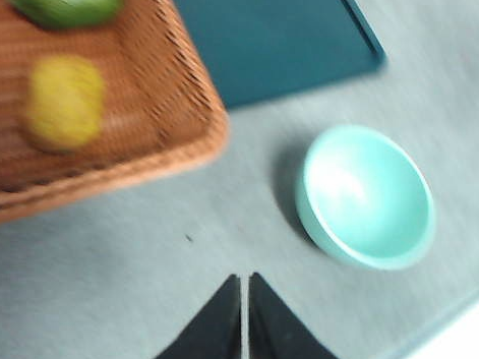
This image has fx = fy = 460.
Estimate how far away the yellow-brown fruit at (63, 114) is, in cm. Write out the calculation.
Real size ≈ 6.5 cm
Opposite edges: (62, 148), (66, 54)
Size in pixels = sqrt((66 - 62)^2 + (148 - 54)^2) = 94 px
Depth = focal length * real size / size in pixels = 460 * 6.5 / 94 = 31.8 cm
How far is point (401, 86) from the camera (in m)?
0.52
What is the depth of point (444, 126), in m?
0.53
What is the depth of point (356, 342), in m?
0.38
